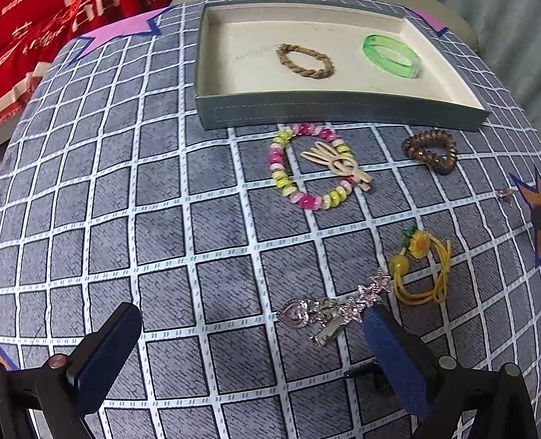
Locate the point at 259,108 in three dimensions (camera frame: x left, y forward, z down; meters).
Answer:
(0.007, 0.185, -0.082)

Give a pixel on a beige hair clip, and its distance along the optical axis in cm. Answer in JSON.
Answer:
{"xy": [337, 163], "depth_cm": 18.2}

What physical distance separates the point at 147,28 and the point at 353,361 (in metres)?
0.460

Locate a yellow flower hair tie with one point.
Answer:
(421, 266)

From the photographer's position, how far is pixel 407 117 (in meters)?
0.204

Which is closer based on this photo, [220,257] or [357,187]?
[220,257]

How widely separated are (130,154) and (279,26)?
0.822ft

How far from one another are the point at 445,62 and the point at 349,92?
20.4 centimetres

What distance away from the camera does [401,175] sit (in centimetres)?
19.0

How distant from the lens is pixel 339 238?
0.166 m

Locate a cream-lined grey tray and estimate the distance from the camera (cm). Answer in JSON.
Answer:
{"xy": [335, 110], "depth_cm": 19.5}

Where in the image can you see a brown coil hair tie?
(431, 150)

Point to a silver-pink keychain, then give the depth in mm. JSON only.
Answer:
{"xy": [329, 313], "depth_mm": 146}

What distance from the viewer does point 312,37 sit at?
0.874 feet

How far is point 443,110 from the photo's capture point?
0.194m

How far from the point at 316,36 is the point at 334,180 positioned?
216 millimetres

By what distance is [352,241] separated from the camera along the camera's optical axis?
166mm

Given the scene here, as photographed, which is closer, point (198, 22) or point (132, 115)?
point (132, 115)

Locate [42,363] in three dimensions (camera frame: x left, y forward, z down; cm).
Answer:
(16.3, 11.8, 10.4)

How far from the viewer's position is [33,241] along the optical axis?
0.506 ft

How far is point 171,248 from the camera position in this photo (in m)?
0.159

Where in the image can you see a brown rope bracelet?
[304, 61]

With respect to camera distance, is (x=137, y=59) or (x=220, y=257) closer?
(x=220, y=257)
